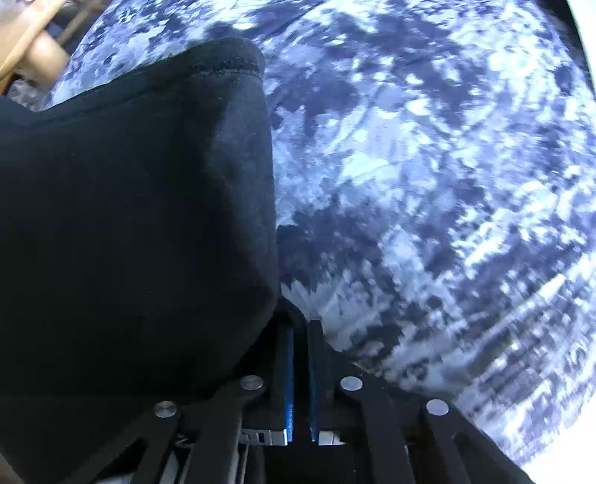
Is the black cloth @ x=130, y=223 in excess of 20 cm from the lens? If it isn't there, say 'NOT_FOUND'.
no
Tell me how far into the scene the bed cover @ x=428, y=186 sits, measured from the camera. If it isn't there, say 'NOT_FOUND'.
around 11.6 cm
